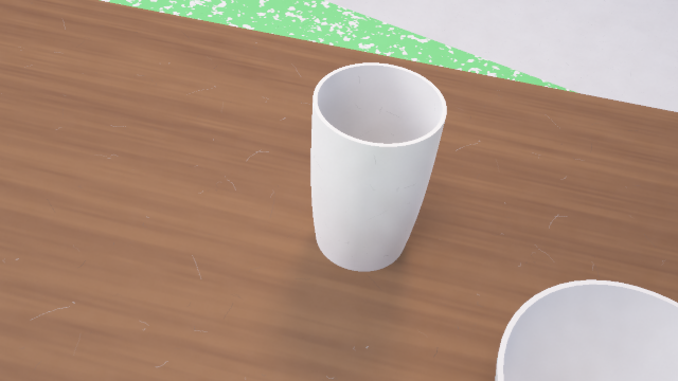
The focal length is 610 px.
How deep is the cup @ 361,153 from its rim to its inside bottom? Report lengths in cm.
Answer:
8.2
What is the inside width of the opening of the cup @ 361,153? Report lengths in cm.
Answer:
5.1
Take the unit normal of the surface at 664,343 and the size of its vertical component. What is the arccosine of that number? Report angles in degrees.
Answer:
66
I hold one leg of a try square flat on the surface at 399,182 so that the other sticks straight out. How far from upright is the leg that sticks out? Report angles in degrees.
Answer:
89
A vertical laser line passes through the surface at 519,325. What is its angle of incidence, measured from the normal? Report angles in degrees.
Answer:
76
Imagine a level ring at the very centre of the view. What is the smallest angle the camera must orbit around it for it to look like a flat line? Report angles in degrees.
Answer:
46
